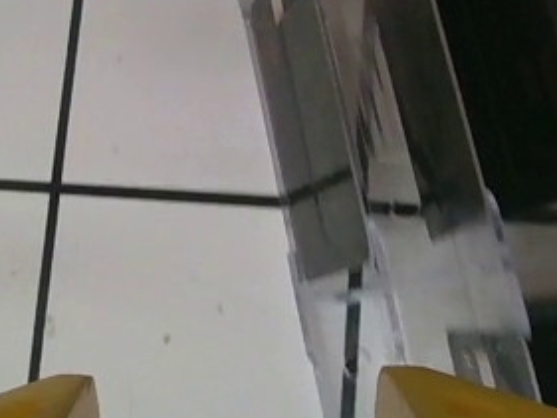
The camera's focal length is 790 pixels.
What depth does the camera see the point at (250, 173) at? around 23.8 cm
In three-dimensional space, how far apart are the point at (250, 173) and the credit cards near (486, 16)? around 10.2 cm
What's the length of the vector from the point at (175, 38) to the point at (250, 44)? around 2.6 cm
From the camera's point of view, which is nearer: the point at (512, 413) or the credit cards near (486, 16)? the point at (512, 413)
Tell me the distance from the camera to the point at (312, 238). around 22.9 cm
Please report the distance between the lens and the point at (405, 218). around 22.2 cm
